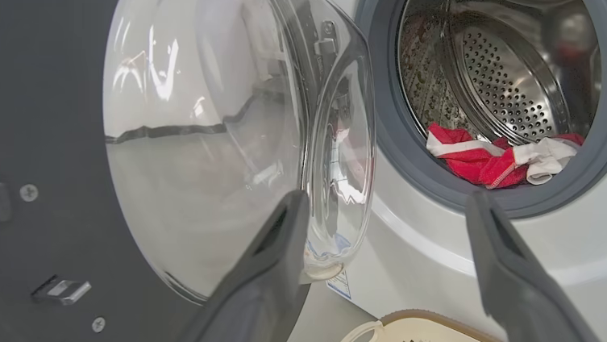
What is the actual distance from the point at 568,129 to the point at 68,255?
0.757 metres

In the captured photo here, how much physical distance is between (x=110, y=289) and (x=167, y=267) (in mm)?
41

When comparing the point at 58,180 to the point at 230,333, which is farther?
the point at 58,180

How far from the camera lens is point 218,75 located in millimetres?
262

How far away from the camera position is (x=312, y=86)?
0.331 metres

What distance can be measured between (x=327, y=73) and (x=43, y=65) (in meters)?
0.203

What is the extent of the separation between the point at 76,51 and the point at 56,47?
10mm

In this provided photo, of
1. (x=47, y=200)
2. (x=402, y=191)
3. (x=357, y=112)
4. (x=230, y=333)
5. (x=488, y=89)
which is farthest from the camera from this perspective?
(x=488, y=89)

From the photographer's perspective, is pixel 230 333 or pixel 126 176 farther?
pixel 126 176

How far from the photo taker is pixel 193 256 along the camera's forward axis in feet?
0.884

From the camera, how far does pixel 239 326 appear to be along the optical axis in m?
0.073

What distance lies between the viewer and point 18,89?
182 mm

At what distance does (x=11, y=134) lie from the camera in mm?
180

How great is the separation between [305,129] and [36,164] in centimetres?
18.2

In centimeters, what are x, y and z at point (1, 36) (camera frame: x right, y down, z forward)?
(-12.0, -5.4, 17.6)

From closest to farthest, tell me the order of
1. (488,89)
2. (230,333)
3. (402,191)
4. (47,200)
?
(230,333)
(47,200)
(402,191)
(488,89)

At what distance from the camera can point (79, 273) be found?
0.207 meters

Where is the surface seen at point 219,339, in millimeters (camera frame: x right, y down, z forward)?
(-14, 28, 70)

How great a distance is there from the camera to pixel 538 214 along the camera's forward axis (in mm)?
399

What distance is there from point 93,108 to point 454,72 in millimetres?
755

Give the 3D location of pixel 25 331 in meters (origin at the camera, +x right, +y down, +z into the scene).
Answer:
(-0.116, 0.068, 0.184)

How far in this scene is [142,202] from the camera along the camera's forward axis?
0.240 metres

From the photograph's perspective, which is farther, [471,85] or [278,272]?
[471,85]
